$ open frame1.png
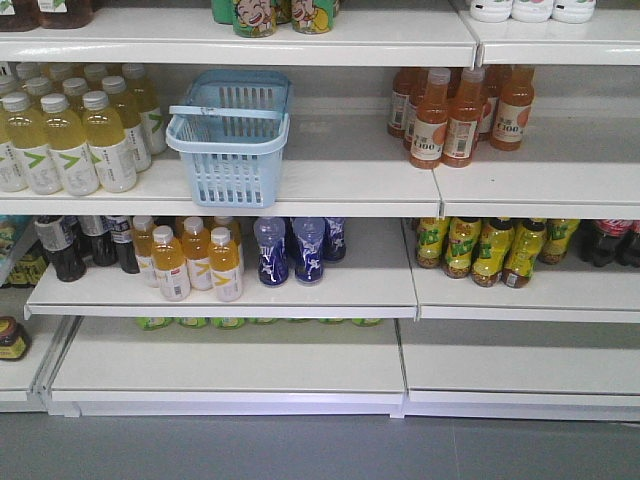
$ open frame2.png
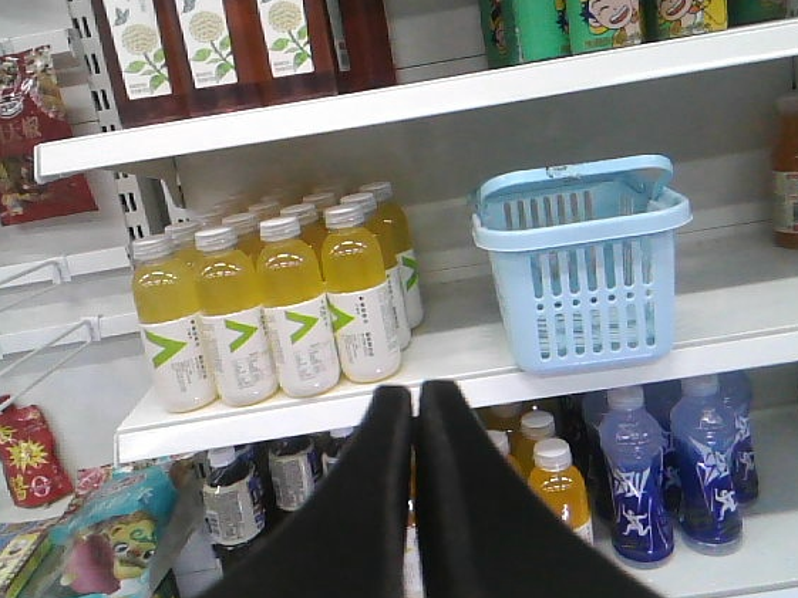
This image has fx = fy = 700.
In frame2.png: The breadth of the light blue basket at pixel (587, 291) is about 16.5 cm.
